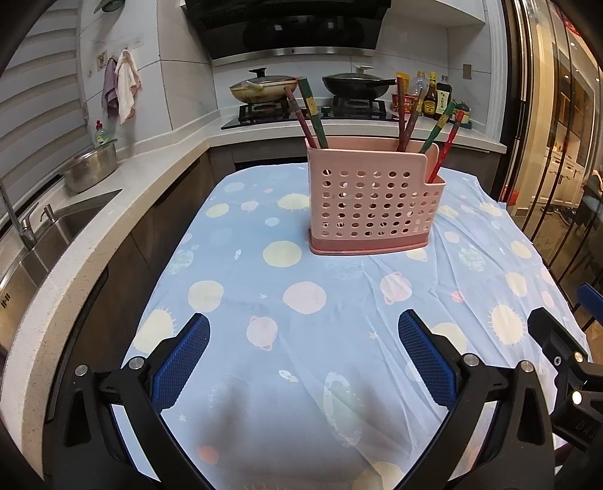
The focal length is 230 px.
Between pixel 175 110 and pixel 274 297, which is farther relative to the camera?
pixel 175 110

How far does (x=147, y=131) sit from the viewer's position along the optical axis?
68.0cm

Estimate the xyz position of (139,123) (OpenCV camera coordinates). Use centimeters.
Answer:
(-63.8, -47.6, 65.0)

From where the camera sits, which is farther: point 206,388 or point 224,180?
point 224,180

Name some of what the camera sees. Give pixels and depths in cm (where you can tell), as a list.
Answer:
- steel bowl (91, 170)
- blue patterned tablecloth (302, 358): 20.5 cm
- sink (57, 230)
- pink perforated utensil holder (371, 200): 26.2 cm

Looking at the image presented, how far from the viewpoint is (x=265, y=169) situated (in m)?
0.549

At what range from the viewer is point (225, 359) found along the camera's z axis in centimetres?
20.4

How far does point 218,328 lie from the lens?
232 mm

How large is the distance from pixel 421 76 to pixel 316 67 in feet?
2.005

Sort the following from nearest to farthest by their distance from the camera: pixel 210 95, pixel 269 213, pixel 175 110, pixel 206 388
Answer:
1. pixel 206 388
2. pixel 269 213
3. pixel 175 110
4. pixel 210 95

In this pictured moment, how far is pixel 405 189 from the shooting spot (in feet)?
0.830

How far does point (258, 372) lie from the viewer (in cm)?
19.4

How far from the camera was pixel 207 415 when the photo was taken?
0.515 ft

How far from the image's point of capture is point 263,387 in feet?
0.599

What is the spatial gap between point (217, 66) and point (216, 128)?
541mm

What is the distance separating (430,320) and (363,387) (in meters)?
0.109

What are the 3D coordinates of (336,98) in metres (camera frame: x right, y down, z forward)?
(0.169, -0.709, 0.960)

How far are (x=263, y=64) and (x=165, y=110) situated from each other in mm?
668
